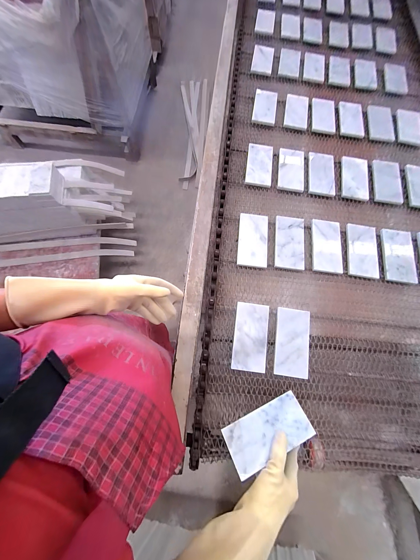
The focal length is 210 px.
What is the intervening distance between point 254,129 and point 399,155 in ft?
1.743

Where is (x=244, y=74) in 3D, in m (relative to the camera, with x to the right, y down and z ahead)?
(0.142, -0.853, 0.883)

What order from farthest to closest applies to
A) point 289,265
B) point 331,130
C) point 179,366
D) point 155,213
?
point 155,213, point 331,130, point 289,265, point 179,366

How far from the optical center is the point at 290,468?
15.22 inches

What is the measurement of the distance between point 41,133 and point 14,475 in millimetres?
2239

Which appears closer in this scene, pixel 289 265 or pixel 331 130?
pixel 289 265

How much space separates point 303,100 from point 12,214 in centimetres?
134.2

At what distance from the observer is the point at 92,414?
190 millimetres

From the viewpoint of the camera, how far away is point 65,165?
116.5 cm

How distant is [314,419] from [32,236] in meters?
1.521

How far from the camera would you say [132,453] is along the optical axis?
0.611 ft

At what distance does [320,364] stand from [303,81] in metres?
1.083

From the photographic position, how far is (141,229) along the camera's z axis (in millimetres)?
1526

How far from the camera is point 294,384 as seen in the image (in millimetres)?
509

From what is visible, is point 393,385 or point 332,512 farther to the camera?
point 332,512

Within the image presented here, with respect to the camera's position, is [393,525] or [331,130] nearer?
[331,130]

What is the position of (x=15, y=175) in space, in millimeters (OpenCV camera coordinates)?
(-842, -454, 919)

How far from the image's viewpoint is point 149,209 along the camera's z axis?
5.627 feet

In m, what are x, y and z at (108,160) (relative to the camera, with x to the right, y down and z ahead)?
(-0.866, -1.022, 1.815)

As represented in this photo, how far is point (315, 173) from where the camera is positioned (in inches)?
27.07

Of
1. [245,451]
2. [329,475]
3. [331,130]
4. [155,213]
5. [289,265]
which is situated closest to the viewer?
[245,451]

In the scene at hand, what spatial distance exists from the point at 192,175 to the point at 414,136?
4.476 feet

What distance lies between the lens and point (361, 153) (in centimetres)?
76.8
